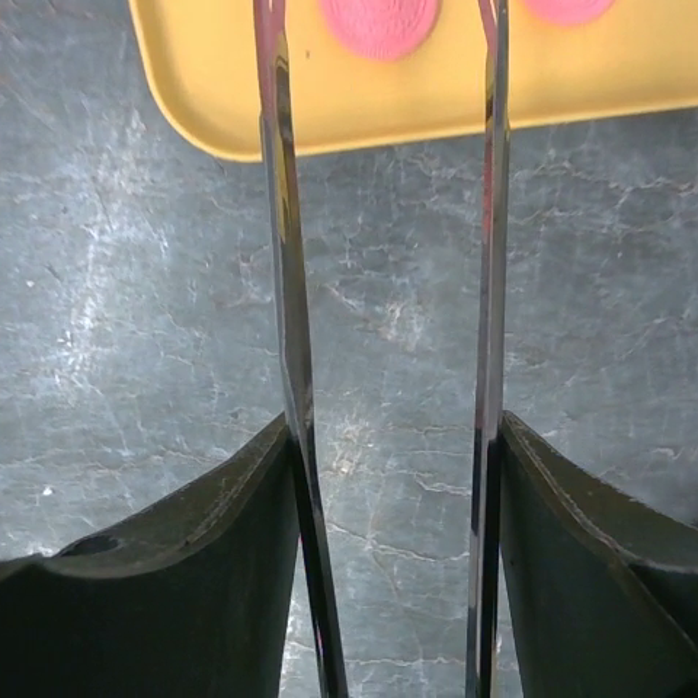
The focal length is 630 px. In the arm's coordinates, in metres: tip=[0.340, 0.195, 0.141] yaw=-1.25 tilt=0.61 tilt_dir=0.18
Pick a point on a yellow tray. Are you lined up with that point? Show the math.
Yellow tray: at (521, 102)
Spot straight below the gripper: (370, 310)
Error right in the picture ≈ 0.061 m
Error up in the picture ≈ 0.085 m
Picture right, in the arm's axes = (cos(yaw), sin(yaw)) = (cos(-1.25), sin(-1.25)) = (0.315, -0.949)
Picture up, in the arm's axes = (-sin(yaw), cos(yaw)) = (0.949, 0.315)
Move = error right * picture right + error up * picture up = 0.061 * (0.315, -0.949) + 0.085 * (0.949, 0.315) = (0.100, -0.031) m
Goal = tip + move = (0.340, 0.195) + (0.100, -0.031) = (0.440, 0.164) m
Length of the move = sqrt(0.100^2 + (-0.031)^2) = 0.105 m
Lined up (within 0.02 m)? 0.105 >= 0.02, so no
